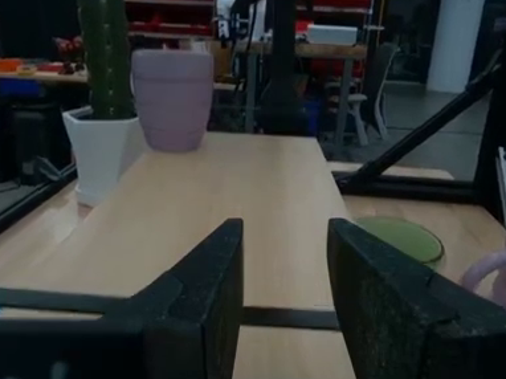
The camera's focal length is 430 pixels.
Would a gripper nudging the handle straight to the image's vertical midline push it left or right? left
Pulling the handle toward the side edge of the photo it's farthest from: left or right? left
